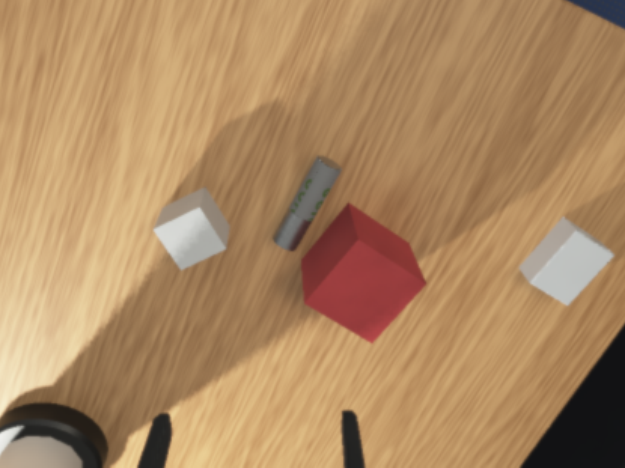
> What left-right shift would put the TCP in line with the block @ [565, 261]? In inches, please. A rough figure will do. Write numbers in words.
Right by seven inches.
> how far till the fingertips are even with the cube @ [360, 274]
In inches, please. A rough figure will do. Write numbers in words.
Nine inches.
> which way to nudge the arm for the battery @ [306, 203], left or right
Right.
